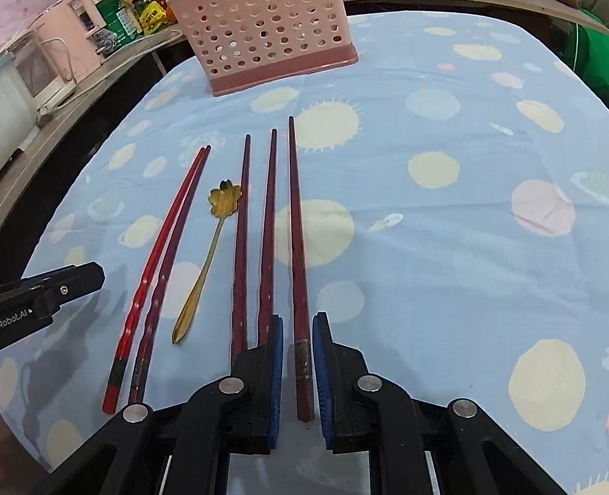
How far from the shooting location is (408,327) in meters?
0.140

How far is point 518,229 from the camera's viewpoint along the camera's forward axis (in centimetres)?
14.8

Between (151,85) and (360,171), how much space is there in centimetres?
67.0

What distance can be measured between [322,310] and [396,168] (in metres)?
0.108

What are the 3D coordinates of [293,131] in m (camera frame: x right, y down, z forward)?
(-0.009, -0.097, 0.248)

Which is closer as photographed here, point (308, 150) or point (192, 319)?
point (192, 319)

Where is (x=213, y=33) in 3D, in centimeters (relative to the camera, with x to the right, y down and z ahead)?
(-9.9, -23.7, 27.4)

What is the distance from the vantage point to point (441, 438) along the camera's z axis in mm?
63

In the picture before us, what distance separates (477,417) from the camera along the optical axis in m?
0.061

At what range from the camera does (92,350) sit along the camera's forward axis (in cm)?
17.8

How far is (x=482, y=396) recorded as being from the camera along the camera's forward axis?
111 millimetres

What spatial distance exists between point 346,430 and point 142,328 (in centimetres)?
16.1

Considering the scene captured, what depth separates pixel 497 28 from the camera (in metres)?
0.321

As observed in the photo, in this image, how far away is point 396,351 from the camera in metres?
0.135

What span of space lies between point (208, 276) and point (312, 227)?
0.071 meters

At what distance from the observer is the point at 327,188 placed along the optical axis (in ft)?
0.667

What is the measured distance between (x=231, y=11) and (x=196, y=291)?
28.4 centimetres

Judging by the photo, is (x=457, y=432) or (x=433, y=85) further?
(x=433, y=85)

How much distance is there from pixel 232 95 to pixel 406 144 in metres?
0.225

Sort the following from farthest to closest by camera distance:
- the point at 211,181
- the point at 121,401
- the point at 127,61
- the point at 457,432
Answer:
the point at 127,61, the point at 211,181, the point at 121,401, the point at 457,432

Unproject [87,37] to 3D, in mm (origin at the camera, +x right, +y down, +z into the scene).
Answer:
(-536, -528, 496)

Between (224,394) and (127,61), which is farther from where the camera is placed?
(127,61)

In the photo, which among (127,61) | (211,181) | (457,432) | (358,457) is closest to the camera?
(457,432)
